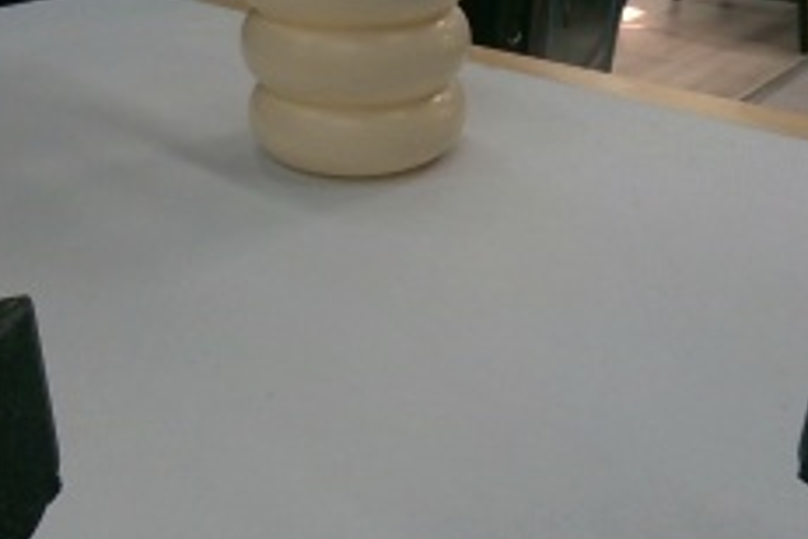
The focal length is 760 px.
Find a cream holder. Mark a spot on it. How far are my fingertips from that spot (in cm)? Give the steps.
Where the fingertips would meet: pixel (432, 380), depth ≈ 11.2 cm
Cream holder: pixel (355, 50), depth ≈ 30.4 cm
Ahead = object depth - fingertip depth = 30.4 - 11.2 = 19.2 cm
Right of the fingertips ≈ -1.6 cm
Down from the fingertips ≈ -12.1 cm
Total distance = sqrt(ahead^2 + right^2 + down^2) = sqrt(19.2^2 + (-1.6)^2 + (-12.1)^2) = 22.8 cm
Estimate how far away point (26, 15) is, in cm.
60.3
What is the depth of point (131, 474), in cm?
19.6
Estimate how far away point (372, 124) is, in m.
0.32
